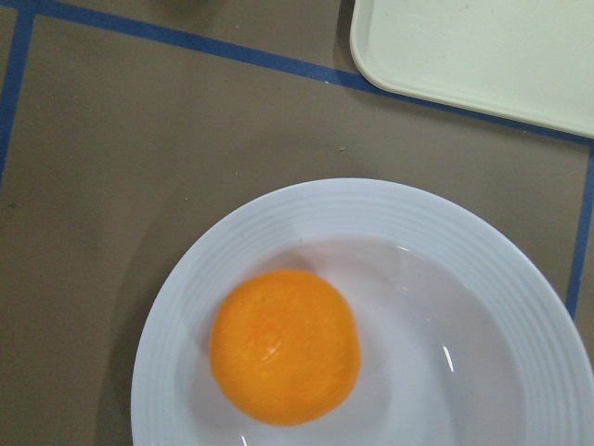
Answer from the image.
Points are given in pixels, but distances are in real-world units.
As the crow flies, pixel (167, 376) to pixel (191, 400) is 0.020 meters.
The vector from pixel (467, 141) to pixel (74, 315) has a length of 0.287 meters.
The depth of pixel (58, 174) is 0.268 meters.
